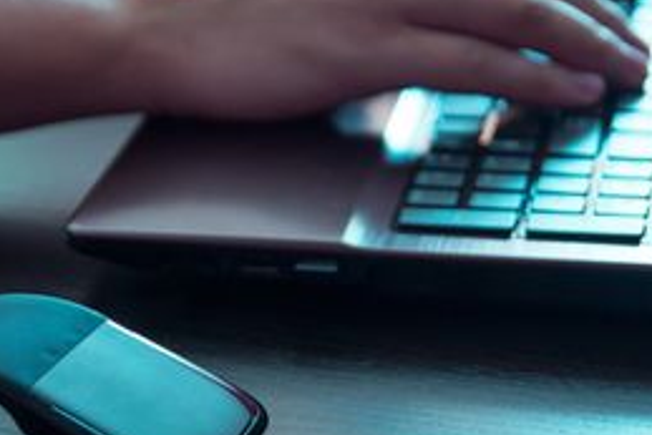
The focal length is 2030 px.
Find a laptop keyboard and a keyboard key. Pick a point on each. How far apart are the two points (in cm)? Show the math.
Laptop keyboard: at (628, 142), depth ≈ 69.9 cm
Keyboard key: at (459, 220), depth ≈ 66.0 cm
Gap across the image ≈ 6.6 cm
Depth gap = 69.9 - 66.0 = 3.9 cm
Total distance = √(gap across the image² + depth gap²) = √(6.6² + 3.9²) = 7.7 cm
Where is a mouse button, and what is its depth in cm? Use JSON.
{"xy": [147, 403], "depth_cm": 58.7}
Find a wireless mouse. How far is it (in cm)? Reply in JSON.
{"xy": [71, 390], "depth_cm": 58.3}
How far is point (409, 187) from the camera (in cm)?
68.2
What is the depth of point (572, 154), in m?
0.695
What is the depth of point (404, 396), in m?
0.626
